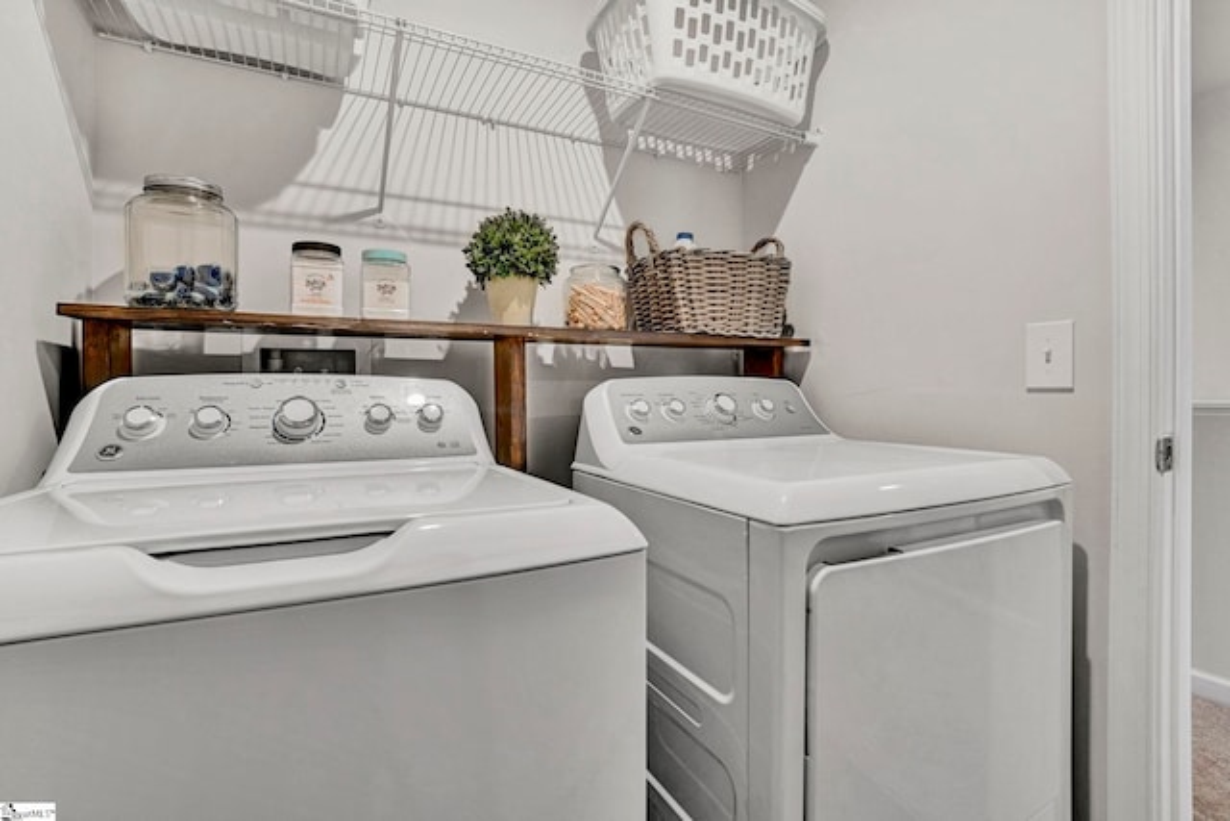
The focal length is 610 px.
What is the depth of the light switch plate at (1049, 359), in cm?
116.1
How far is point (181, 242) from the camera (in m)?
1.06
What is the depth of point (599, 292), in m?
1.44
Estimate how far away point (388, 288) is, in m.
1.24
